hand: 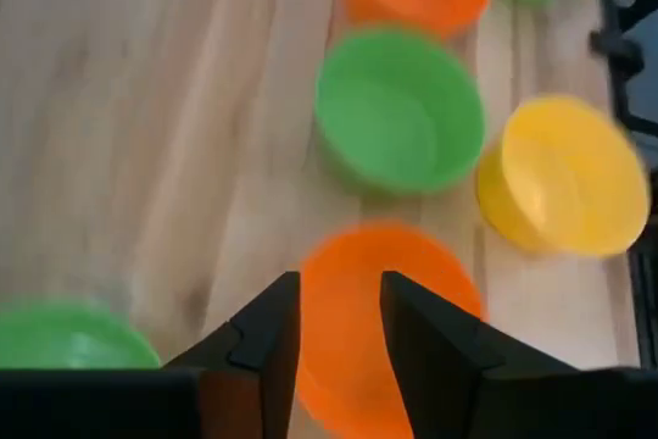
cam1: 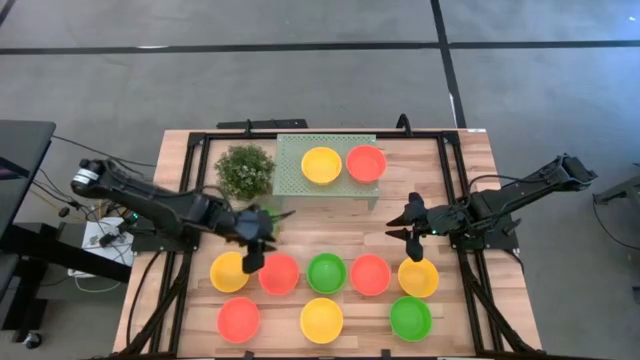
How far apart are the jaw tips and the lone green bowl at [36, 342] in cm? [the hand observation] 19.1 centimetres
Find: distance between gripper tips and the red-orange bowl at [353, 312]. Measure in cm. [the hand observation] 14.1 centimetres
